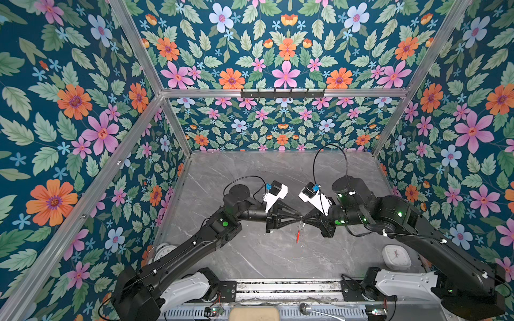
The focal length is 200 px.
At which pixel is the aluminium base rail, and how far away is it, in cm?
(331, 290), 76.7 cm
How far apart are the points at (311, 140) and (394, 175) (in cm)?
50.2
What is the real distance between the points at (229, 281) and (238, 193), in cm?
46.4
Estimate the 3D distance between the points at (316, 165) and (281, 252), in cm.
55.1
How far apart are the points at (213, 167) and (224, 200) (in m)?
0.683
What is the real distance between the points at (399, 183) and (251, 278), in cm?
89.2
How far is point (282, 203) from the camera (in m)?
0.599
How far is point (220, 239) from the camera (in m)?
0.517
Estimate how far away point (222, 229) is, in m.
0.536
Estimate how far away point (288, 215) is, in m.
0.572
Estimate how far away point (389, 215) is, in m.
0.406
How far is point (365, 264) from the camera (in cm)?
82.2
